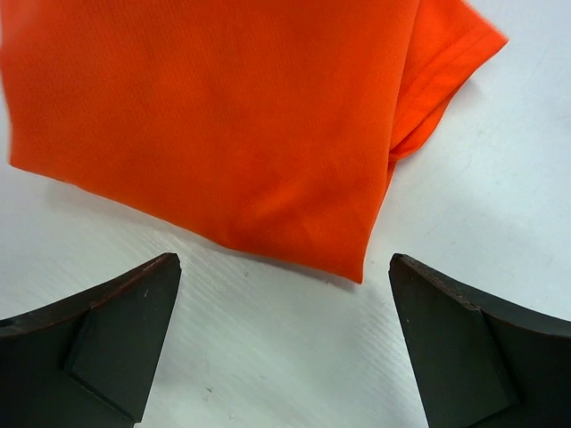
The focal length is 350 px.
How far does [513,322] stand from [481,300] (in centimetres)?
1.6

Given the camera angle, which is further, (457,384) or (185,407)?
(185,407)

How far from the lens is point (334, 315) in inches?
6.69

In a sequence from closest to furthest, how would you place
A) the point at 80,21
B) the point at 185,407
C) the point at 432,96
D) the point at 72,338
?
the point at 72,338, the point at 80,21, the point at 185,407, the point at 432,96

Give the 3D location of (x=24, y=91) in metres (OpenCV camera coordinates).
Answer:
(-0.097, -0.046, 0.130)

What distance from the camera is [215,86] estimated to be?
0.139 meters

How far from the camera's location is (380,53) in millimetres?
152

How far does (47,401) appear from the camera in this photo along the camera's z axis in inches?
2.76

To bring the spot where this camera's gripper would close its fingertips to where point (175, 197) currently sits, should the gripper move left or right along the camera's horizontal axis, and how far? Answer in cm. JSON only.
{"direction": "left", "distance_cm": 4.6}

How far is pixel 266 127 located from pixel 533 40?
0.603ft

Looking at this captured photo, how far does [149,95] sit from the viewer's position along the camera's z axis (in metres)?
0.135

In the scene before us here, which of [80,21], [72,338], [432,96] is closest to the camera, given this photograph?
[72,338]

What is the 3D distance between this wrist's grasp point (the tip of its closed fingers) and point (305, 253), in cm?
1.5

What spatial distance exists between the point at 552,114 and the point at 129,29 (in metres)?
0.227

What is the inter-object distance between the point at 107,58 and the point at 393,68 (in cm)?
11.7

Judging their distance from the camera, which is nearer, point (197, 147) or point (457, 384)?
point (457, 384)

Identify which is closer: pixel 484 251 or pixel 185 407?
pixel 185 407

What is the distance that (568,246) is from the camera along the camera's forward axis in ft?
0.624

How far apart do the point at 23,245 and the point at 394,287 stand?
16.6cm

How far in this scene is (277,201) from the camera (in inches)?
6.08

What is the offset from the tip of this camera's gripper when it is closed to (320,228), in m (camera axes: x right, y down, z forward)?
(0.017, -0.014, 0.008)

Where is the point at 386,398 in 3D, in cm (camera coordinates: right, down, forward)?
(5.0, 8.8, 16.6)

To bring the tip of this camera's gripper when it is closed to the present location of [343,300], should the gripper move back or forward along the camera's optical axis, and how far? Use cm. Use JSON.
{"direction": "forward", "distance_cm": 2.3}

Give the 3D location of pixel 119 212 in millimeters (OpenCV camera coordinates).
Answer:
(-78, 0, 167)

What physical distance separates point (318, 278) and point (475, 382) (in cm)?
9.6

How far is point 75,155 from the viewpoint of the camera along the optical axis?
0.141 m

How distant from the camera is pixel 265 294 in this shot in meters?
0.168
